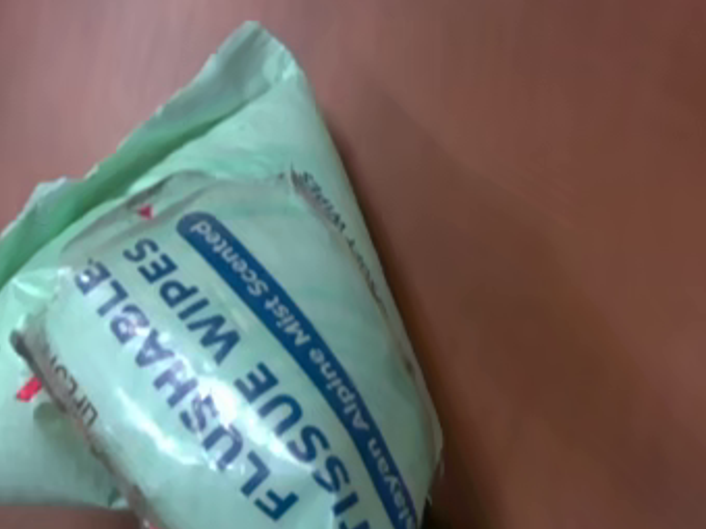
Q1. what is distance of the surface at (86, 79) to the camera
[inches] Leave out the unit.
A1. 5.0

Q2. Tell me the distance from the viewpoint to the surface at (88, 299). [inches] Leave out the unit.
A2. 2.8

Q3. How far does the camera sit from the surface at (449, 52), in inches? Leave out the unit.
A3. 4.9

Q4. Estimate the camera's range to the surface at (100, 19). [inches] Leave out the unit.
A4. 5.0

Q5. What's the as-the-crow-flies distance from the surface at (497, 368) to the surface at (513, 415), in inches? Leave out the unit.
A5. 0.3

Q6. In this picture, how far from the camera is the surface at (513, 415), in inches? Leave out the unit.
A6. 4.5

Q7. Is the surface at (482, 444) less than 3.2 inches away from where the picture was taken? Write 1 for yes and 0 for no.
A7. 0

